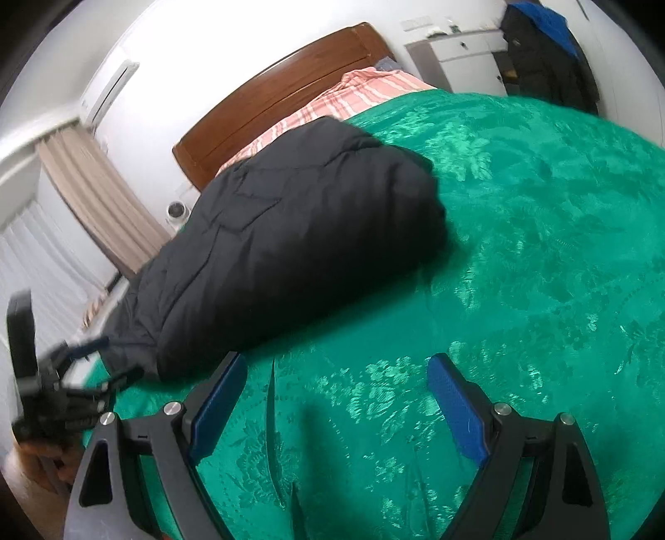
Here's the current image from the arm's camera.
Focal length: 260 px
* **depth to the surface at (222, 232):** 16.6 cm
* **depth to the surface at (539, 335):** 9.5 cm
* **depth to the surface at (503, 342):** 10.5 cm
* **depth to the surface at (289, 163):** 16.3 cm
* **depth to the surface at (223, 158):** 167.4 cm
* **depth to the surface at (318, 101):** 128.8 cm
